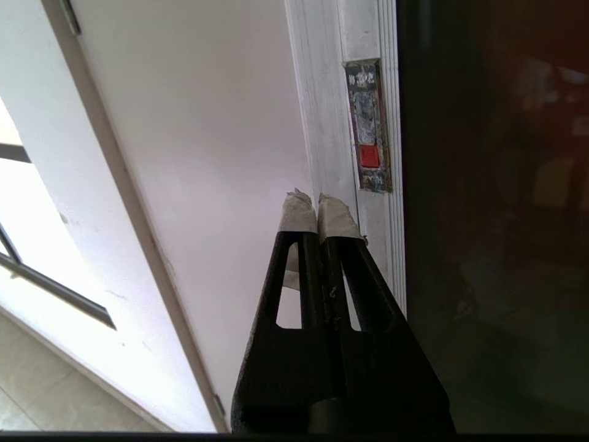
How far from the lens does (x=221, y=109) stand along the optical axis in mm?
661

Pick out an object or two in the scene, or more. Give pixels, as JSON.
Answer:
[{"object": "red latch", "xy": [370, 157]}, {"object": "door", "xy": [532, 245]}]

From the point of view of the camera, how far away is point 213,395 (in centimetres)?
127.6

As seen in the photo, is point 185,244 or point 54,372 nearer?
point 185,244

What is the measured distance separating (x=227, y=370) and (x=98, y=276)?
0.539 metres

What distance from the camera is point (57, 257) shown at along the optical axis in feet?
5.459

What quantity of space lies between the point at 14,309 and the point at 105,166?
6.751 ft

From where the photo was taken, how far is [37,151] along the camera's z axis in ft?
3.628

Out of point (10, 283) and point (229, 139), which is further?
point (10, 283)

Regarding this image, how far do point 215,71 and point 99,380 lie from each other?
189.5cm

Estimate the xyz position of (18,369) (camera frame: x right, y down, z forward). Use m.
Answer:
(-1.545, 0.828, 2.132)

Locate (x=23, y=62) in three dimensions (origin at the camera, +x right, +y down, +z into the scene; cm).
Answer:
(-64.1, -37.6, 90.8)

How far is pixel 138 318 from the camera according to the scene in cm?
124.1

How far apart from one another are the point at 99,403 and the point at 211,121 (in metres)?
1.815

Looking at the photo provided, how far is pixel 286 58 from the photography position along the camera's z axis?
53.7cm

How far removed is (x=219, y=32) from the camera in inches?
23.14

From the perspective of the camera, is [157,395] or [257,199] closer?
[257,199]

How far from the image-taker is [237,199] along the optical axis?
0.742 metres
